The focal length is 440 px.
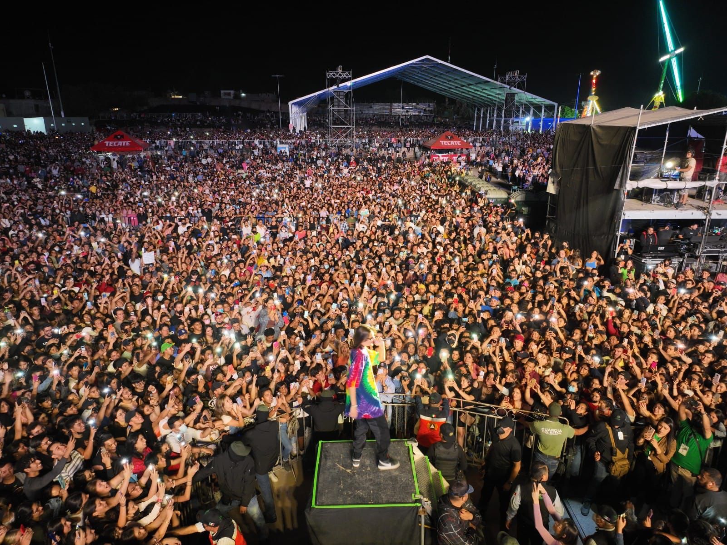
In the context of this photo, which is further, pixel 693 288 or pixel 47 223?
pixel 47 223

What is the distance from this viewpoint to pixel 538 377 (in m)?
5.62

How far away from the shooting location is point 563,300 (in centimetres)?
788

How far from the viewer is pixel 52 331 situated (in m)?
6.79

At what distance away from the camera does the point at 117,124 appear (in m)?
44.2

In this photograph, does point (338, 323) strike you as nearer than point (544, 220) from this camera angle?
Yes

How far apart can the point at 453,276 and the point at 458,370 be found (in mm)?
3517

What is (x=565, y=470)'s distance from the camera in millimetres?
5146

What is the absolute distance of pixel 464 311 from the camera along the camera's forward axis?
309 inches

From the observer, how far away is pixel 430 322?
7661mm

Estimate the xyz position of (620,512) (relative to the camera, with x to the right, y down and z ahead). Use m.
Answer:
(2.65, 2.46, 4.57)

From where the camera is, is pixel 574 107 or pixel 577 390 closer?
pixel 577 390

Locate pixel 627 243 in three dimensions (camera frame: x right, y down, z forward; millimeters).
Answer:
(6278, -683, 10589)

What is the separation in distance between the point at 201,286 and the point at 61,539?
547cm

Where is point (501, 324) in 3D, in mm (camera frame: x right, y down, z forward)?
(2232, 839, 7204)

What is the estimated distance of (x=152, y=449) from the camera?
4.61 meters

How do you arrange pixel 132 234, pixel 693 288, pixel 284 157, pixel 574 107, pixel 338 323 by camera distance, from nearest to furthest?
pixel 338 323 < pixel 693 288 < pixel 132 234 < pixel 284 157 < pixel 574 107

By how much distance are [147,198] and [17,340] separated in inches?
386

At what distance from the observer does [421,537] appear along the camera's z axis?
386 cm

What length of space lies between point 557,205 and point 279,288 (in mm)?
8877

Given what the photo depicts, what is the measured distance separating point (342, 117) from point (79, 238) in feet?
75.2

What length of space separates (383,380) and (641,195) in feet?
34.2

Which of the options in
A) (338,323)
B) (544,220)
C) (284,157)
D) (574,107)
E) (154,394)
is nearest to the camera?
(154,394)
